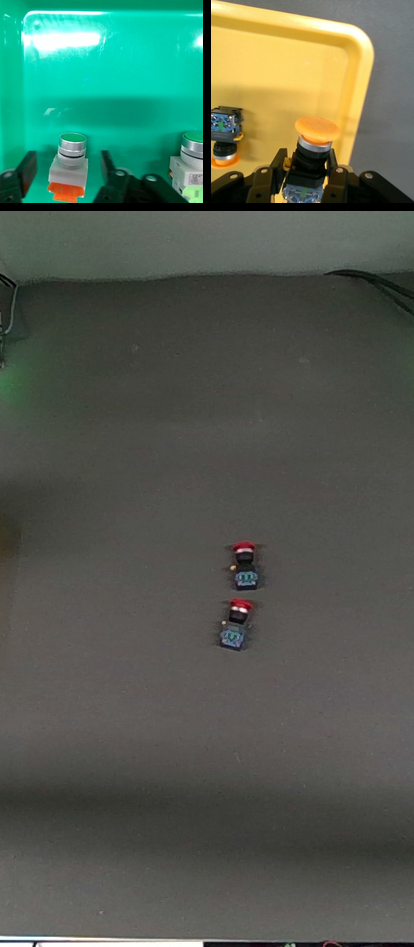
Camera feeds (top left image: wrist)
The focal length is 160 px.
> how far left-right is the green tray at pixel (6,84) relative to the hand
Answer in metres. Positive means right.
-0.061
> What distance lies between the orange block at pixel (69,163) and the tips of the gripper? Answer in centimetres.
0.9
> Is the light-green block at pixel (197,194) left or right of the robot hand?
right
